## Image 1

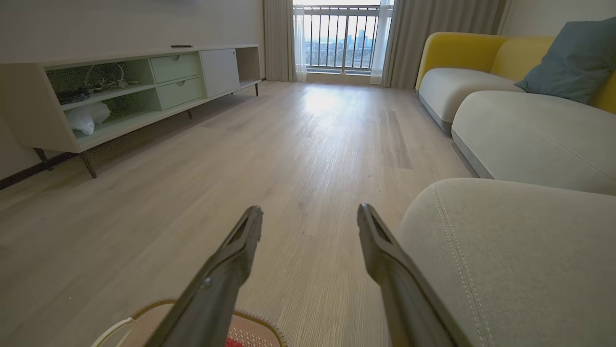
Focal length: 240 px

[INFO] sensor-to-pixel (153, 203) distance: 94.9 centimetres
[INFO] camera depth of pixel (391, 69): 324.0 centimetres
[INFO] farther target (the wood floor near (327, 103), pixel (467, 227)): the wood floor near (327, 103)
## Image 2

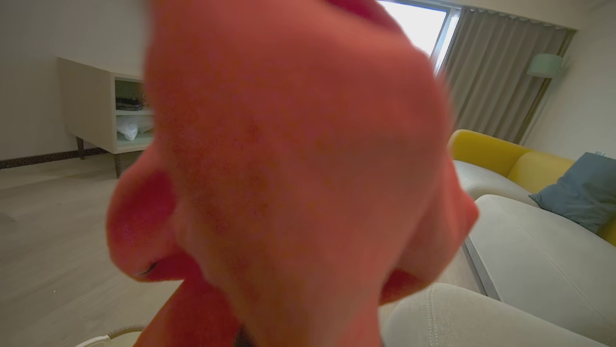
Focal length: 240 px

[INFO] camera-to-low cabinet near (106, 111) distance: 100.7 centimetres
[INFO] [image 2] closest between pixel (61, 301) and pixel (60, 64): pixel (61, 301)
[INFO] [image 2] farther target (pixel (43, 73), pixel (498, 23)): pixel (498, 23)
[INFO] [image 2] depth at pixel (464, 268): 116.5 centimetres
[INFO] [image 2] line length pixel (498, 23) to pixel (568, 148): 173.8 centimetres
